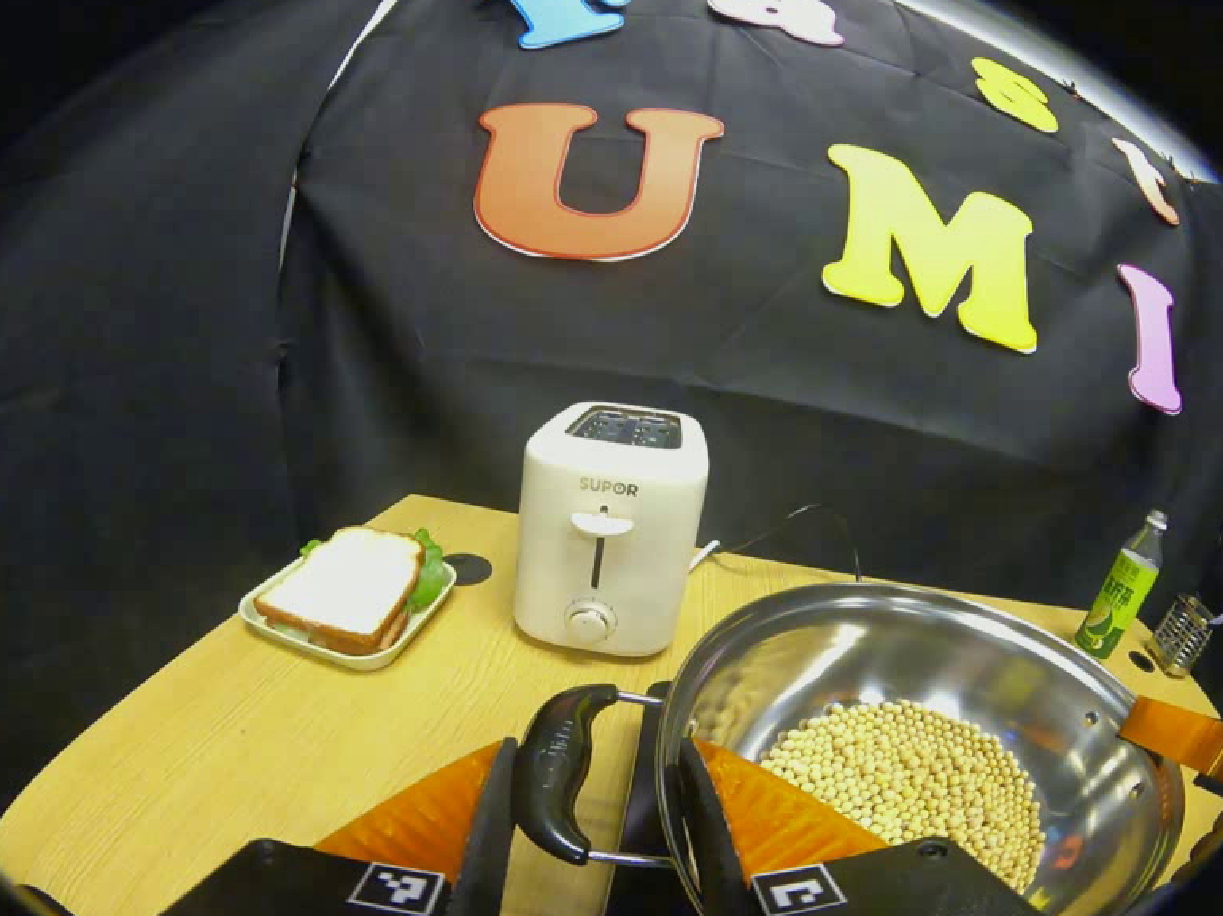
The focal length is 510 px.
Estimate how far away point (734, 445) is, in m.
0.61
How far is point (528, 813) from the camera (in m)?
0.11
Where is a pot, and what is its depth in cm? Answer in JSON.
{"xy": [847, 643], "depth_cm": 23.4}
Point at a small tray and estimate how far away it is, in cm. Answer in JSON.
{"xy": [261, 624], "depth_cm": 28.8}
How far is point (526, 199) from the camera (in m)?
0.49
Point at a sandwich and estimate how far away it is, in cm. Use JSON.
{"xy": [367, 580], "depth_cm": 33.1}
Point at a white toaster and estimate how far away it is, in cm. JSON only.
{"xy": [613, 477], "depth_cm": 29.0}
